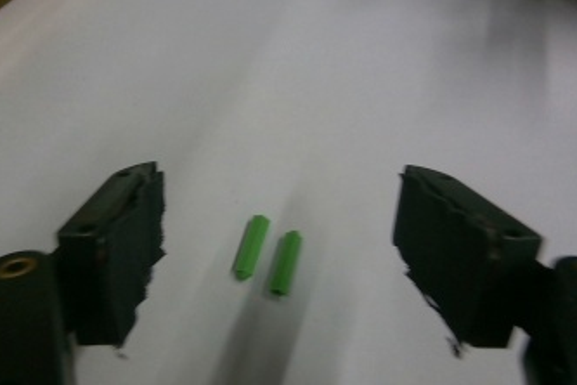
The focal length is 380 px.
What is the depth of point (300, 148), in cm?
17.4
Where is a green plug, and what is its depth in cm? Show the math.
Location: (255, 233)
Endpoints: (240, 280), (261, 216)
Apparent span = √((261 − 240)² + (280 − 216)²) = 67 px
Real span ≈ 2.6 cm
Distance from the camera = focal length × real span ÷ apparent span = 380 × 2.6 ÷ 67 = 14.7 cm
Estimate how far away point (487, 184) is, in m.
0.179
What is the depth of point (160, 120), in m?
0.170
